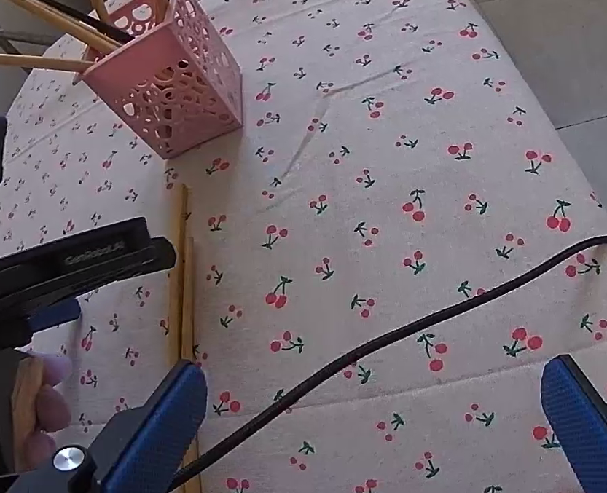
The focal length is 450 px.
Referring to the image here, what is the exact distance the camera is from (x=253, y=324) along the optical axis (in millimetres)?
242

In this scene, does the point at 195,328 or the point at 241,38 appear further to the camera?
the point at 241,38

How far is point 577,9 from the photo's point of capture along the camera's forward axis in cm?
55.6

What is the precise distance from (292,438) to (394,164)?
15.8cm

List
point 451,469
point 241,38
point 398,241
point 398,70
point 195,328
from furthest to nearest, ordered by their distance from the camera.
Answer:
1. point 241,38
2. point 398,70
3. point 195,328
4. point 398,241
5. point 451,469

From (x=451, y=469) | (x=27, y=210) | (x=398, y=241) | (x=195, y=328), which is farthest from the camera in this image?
(x=27, y=210)

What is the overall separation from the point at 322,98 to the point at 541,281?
18.3 centimetres

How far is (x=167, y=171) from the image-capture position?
320mm

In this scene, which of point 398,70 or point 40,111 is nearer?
point 398,70

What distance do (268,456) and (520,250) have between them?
16.2 cm

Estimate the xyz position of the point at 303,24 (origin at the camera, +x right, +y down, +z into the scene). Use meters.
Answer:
(-0.005, -0.180, 0.336)

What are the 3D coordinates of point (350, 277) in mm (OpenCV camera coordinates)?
(24, 16, 231)

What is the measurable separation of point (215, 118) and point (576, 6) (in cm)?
64.2

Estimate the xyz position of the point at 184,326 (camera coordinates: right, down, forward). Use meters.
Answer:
(-0.070, 0.046, 0.254)

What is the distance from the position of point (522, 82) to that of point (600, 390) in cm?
18.9

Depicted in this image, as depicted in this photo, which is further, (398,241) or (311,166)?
(311,166)

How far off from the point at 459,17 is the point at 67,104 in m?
0.41

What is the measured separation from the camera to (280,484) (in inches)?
7.88

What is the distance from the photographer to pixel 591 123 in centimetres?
47.7

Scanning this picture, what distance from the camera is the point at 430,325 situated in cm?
20.4

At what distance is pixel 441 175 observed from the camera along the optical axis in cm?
23.4

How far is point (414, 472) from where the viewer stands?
0.18 meters

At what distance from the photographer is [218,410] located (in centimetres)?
22.9
